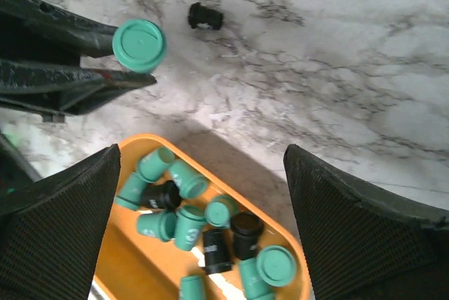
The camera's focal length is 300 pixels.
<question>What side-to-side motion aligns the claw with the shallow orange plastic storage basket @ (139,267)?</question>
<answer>left by 2.9 in</answer>
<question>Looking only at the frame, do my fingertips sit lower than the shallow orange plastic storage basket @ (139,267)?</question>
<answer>no</answer>
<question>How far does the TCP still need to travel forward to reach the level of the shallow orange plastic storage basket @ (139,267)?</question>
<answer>0.4 in</answer>
